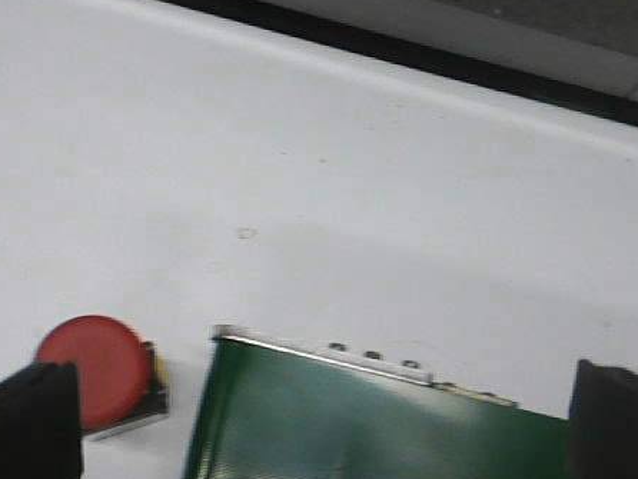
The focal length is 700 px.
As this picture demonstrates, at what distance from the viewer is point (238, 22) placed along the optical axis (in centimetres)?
38.5

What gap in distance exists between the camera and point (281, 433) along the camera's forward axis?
24.3cm

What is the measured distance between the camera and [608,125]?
1.283 feet

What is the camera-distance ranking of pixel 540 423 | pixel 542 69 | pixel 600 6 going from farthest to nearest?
pixel 542 69, pixel 600 6, pixel 540 423

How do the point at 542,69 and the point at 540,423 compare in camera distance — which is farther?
the point at 542,69

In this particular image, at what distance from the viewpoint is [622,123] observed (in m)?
0.393

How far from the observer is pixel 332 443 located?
9.62 inches

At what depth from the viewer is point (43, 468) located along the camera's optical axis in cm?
8.8

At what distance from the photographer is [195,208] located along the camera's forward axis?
0.342m

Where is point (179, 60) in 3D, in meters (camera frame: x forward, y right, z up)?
(0.372, -0.073, 0.094)

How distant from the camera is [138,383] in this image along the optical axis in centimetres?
24.0

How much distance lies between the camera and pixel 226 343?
0.254 m

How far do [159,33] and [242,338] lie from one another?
0.651ft

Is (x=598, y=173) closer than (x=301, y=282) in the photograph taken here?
No

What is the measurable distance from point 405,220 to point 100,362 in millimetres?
171

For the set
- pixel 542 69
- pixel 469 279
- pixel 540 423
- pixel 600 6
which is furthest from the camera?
pixel 542 69

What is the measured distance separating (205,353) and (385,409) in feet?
0.328

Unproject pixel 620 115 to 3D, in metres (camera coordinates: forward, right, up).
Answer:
(0.390, 0.167, 0.069)

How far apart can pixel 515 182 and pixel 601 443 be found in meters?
0.289

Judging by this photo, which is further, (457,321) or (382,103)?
(382,103)

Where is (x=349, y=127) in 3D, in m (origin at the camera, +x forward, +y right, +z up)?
(0.370, 0.016, 0.059)

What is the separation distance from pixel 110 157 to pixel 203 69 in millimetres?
69

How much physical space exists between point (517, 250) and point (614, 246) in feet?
0.175
